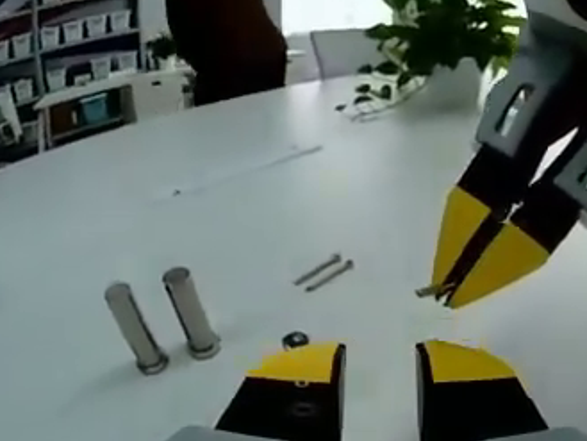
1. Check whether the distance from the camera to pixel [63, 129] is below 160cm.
No
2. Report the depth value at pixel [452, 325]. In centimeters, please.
24.5cm
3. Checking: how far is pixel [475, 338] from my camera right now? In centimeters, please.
23.0cm
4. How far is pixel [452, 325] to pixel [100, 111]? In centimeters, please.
473.4cm
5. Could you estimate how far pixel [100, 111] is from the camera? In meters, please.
4.045m
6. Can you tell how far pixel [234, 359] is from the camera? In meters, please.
0.247m
